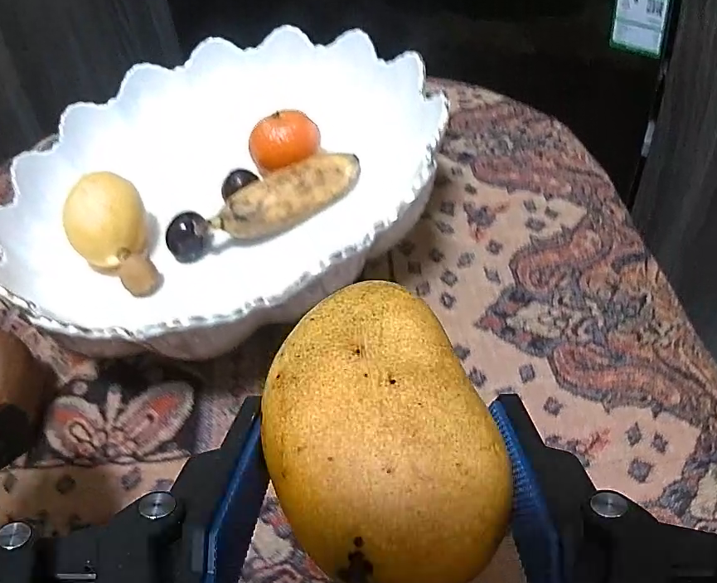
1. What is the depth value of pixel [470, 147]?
34.2 cm
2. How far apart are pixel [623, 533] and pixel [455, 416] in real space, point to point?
3.9 cm
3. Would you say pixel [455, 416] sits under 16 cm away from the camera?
yep
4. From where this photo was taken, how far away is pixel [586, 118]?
42.0 cm
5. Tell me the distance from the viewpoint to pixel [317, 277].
19.1 cm
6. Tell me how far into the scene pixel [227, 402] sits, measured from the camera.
23.5 cm
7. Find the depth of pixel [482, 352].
23.5 cm
